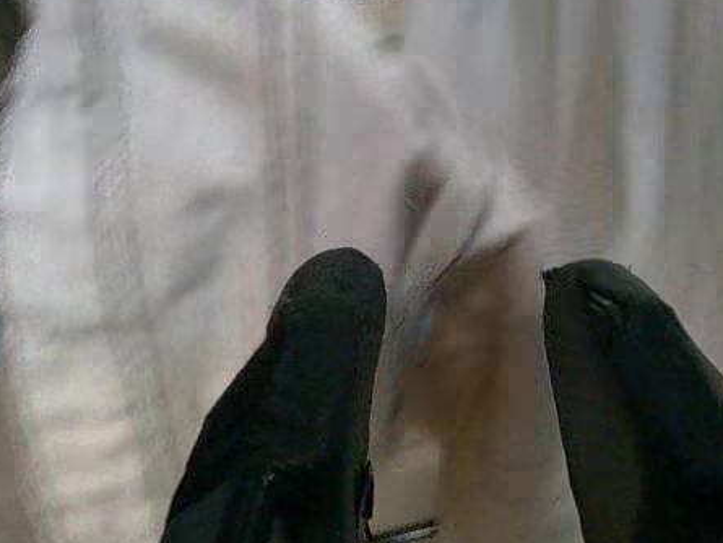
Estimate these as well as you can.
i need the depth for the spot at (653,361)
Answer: Close to 6.9 cm.
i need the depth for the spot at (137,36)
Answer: Close to 13.7 cm.
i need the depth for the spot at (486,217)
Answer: Close to 12.1 cm.
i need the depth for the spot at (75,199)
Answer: Close to 15.0 cm.
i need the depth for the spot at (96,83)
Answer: Close to 14.3 cm.
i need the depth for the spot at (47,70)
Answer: Close to 14.8 cm.
